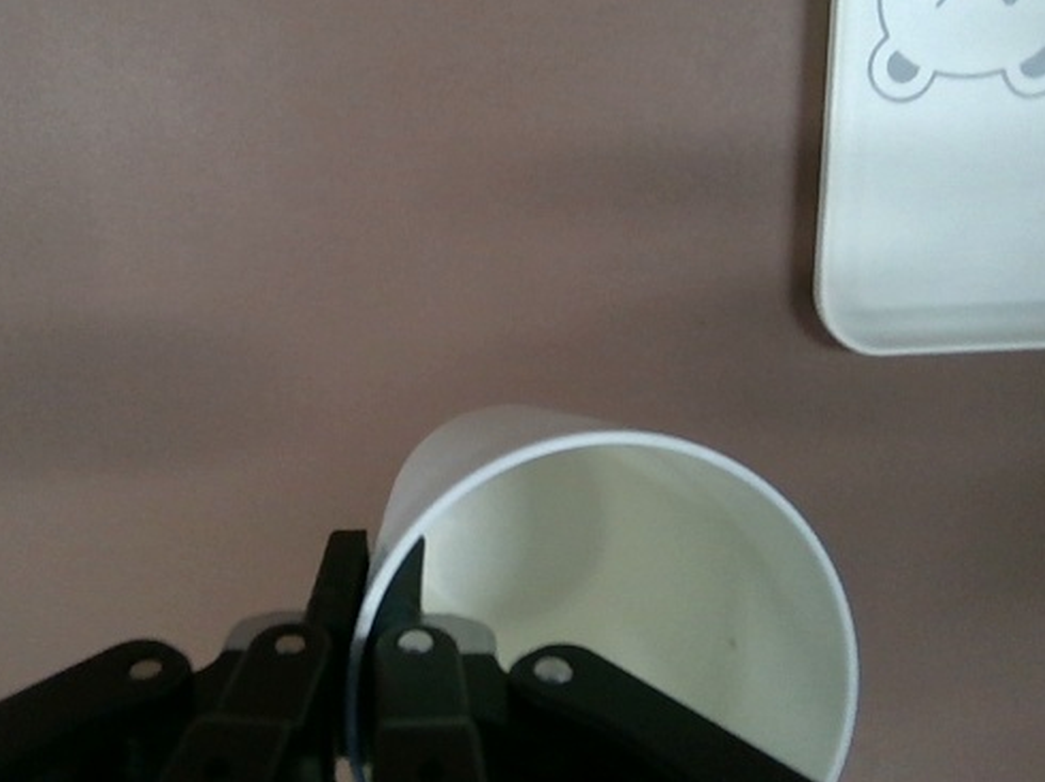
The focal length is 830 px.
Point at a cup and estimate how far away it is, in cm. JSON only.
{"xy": [634, 544], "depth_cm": 19.4}
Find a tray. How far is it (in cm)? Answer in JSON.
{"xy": [960, 169], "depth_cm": 38.1}
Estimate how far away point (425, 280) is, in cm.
38.7
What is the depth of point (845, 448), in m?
0.410
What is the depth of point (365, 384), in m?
0.396
